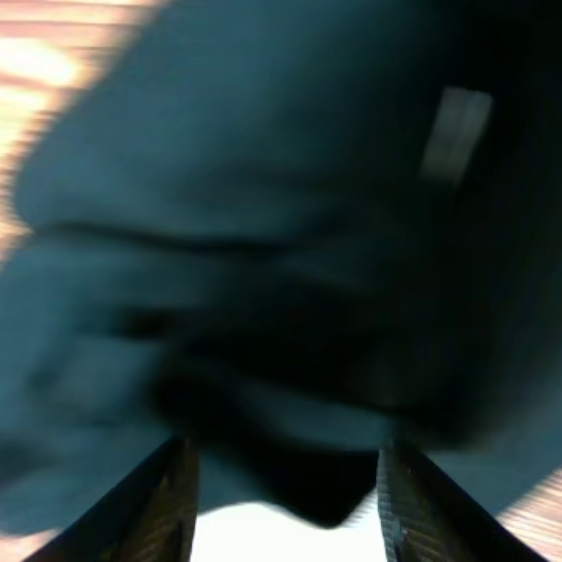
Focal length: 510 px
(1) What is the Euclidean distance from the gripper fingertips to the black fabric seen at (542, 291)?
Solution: Approx. 11.1cm.
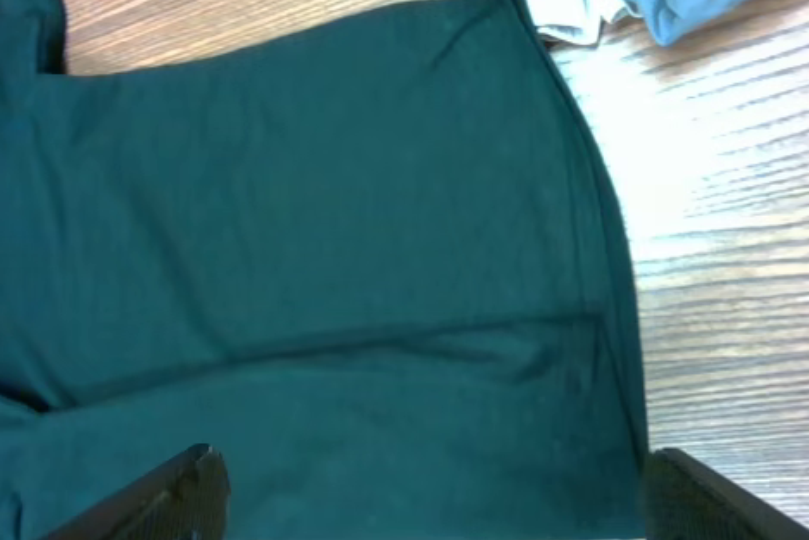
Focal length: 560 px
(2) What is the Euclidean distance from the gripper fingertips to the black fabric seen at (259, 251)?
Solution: Approx. 29.7cm.
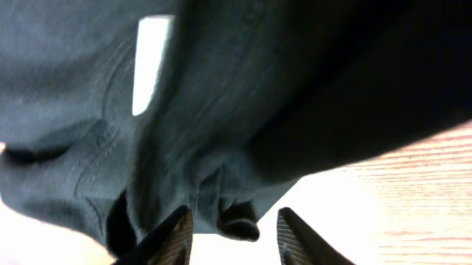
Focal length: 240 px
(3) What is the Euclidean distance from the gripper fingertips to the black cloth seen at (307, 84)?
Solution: Approx. 6.9cm.
